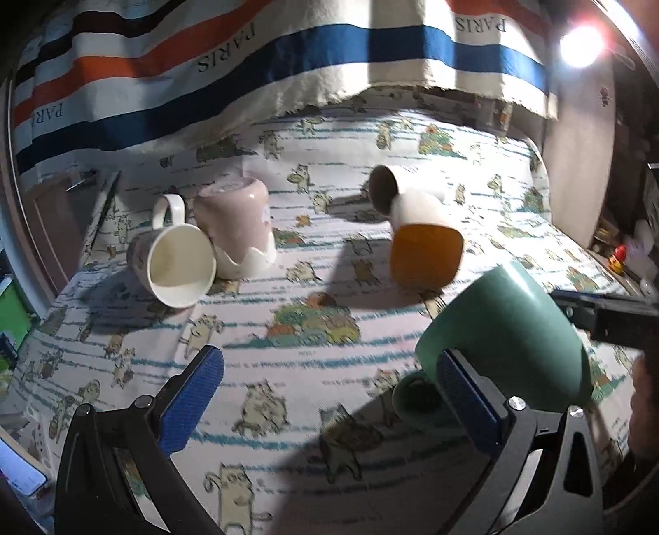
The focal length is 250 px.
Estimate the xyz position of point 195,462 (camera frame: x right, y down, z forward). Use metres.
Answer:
(-0.084, 0.119, 0.110)

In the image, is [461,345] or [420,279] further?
[420,279]

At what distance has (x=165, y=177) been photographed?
368 mm

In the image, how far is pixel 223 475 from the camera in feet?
0.349

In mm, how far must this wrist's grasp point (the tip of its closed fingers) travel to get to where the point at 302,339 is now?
69

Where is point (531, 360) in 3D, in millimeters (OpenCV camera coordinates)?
(87, 37, 78)

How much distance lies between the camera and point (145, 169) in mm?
348

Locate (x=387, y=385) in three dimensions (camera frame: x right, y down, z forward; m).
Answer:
(0.040, 0.076, 0.159)

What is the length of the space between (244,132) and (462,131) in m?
0.402

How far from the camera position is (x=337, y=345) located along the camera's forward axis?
18.9cm

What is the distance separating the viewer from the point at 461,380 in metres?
0.082

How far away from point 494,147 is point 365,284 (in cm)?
43.3

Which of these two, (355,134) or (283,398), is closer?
(283,398)

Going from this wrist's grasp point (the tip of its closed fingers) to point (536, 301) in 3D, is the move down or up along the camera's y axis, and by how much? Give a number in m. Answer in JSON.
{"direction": "up", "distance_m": 0.022}

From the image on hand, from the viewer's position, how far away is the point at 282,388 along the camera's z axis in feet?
0.522

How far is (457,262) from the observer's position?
0.212m

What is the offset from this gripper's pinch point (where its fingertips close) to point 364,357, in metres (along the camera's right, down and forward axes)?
(0.026, 0.026, 0.048)

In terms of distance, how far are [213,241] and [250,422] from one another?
0.172 m

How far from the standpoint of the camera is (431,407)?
135 millimetres

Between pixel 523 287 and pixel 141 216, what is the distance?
546mm

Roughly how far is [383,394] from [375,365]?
0.080 feet

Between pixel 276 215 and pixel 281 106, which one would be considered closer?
pixel 281 106

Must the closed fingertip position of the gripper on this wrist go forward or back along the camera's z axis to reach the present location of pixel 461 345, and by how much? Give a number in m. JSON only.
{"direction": "back", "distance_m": 0.030}

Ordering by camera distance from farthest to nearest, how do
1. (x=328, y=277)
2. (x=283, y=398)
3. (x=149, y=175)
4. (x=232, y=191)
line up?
1. (x=149, y=175)
2. (x=328, y=277)
3. (x=232, y=191)
4. (x=283, y=398)

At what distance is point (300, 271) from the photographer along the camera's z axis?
26.8 centimetres

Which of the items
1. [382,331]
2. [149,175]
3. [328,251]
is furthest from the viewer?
[149,175]

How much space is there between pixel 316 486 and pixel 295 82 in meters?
0.388
